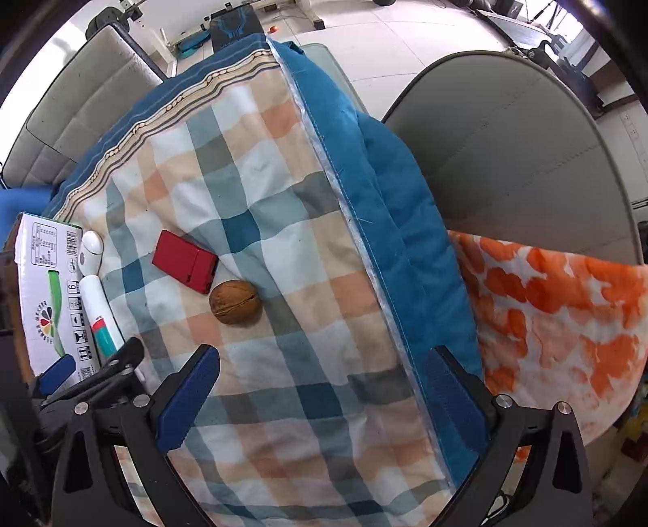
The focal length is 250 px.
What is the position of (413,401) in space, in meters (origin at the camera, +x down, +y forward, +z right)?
(0.090, 0.155, 0.063)

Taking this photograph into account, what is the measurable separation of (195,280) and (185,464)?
19.8 centimetres

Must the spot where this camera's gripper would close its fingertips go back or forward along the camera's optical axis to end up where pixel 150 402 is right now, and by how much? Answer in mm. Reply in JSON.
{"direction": "back", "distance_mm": 68}

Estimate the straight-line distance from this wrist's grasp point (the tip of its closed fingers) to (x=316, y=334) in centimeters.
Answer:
3.7

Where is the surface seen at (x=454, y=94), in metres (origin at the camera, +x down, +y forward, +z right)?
(-0.135, 0.136, 0.098)

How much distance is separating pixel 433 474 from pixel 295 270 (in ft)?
0.68

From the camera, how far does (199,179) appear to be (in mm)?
173

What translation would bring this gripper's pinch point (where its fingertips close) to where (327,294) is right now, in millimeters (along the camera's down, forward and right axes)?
(-23, 34, 1)

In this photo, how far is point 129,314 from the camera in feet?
0.61

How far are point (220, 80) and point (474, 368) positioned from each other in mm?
319

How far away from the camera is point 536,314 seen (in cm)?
11.9

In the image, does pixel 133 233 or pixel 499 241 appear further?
pixel 133 233

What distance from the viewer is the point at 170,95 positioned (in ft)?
0.56

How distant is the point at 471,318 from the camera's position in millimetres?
163

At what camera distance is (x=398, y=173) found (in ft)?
0.52

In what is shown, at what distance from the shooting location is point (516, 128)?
105 mm

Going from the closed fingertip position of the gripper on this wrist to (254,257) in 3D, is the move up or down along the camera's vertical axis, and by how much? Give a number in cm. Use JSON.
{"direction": "up", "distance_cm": 4.8}

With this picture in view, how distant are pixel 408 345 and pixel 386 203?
9.3 centimetres

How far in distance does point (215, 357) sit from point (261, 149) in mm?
140

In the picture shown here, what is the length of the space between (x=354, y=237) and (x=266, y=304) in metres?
0.07

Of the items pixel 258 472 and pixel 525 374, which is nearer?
pixel 525 374

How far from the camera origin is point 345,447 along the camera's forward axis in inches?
6.41

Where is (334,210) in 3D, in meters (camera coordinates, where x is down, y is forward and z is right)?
(-0.041, 0.158, 0.007)

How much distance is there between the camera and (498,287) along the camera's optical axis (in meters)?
0.15

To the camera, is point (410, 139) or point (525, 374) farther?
point (410, 139)
